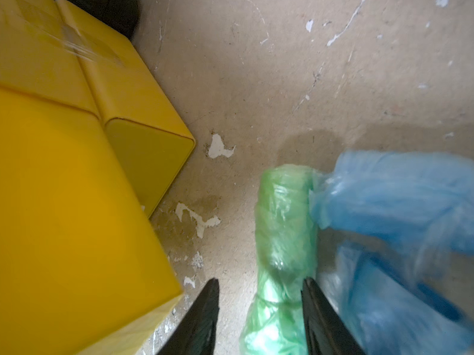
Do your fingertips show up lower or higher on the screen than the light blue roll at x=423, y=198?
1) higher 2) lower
2
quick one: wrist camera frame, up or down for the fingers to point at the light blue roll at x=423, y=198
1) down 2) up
2
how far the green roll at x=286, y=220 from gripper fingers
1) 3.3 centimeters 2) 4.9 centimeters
1
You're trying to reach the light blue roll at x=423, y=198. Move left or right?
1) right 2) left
1
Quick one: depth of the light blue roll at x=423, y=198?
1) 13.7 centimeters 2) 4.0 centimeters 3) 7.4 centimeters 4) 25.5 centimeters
3
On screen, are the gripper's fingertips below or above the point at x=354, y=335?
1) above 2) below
1
